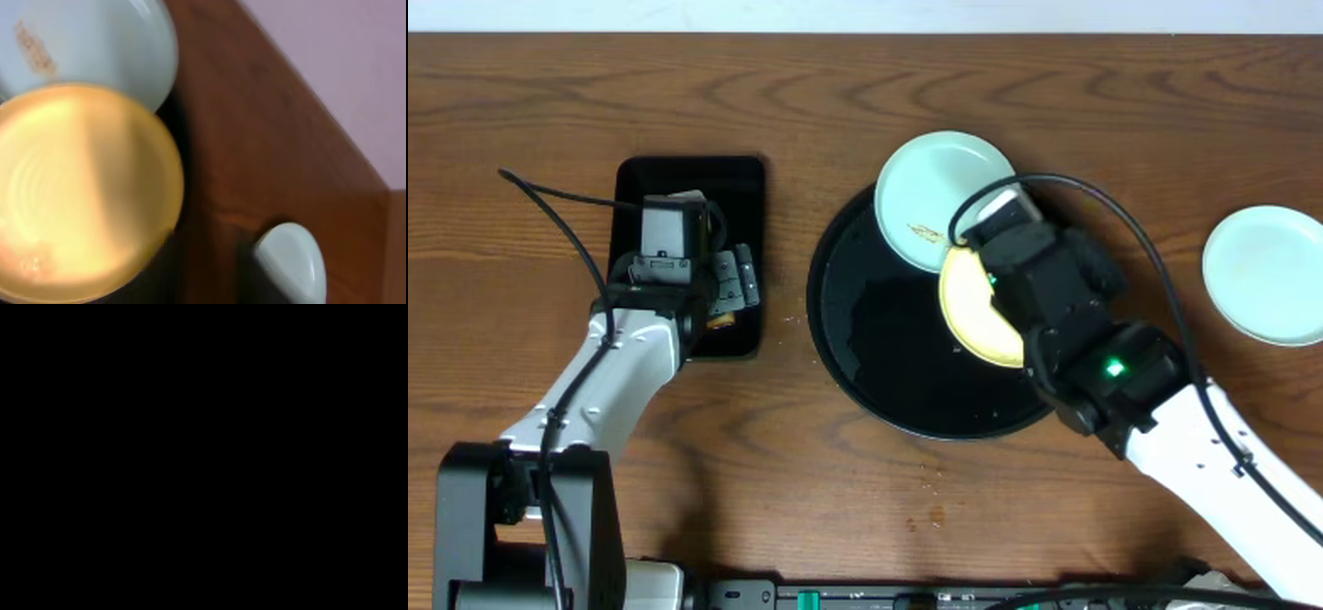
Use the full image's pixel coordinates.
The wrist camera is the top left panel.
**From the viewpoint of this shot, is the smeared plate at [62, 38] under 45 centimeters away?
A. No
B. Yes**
B

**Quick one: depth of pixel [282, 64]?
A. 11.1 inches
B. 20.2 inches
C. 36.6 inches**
B

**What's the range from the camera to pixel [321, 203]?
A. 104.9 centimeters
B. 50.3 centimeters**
B

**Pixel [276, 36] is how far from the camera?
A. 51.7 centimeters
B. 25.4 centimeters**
A

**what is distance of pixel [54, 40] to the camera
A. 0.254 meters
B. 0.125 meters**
A

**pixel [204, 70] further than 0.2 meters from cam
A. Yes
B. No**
A

